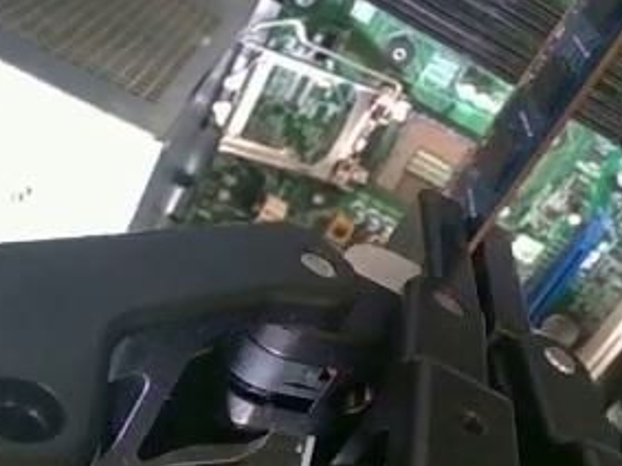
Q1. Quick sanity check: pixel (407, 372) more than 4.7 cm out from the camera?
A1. yes

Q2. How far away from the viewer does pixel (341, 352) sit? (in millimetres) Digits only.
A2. 111

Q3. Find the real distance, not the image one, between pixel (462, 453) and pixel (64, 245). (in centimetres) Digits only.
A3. 4.6

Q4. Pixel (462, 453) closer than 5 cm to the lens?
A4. no

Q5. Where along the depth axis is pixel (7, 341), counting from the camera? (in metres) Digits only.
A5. 0.078

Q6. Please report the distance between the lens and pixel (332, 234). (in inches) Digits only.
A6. 15.6

